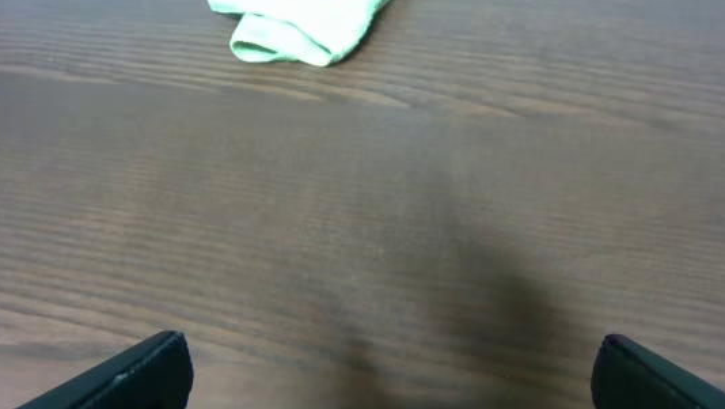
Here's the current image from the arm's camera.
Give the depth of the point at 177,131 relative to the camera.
0.296 meters

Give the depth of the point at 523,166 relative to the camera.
0.263 meters

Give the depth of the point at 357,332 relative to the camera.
0.209 meters

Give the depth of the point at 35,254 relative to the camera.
0.245 meters

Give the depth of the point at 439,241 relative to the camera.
0.236 meters

